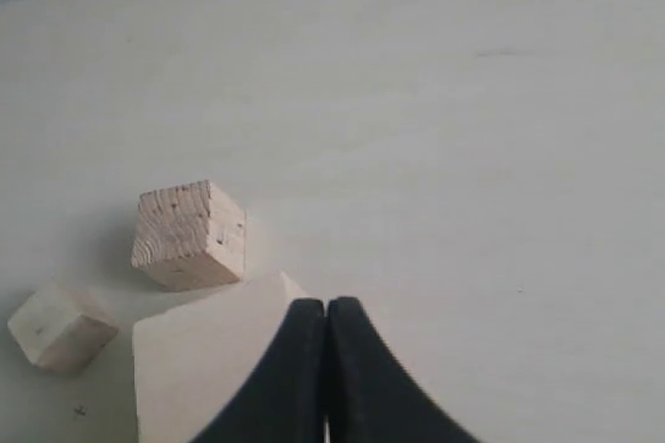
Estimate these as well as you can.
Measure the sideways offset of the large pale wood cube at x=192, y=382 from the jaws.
left by 2 inches
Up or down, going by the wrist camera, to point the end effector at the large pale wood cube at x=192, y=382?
down
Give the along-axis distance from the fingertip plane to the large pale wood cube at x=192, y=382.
~5 inches
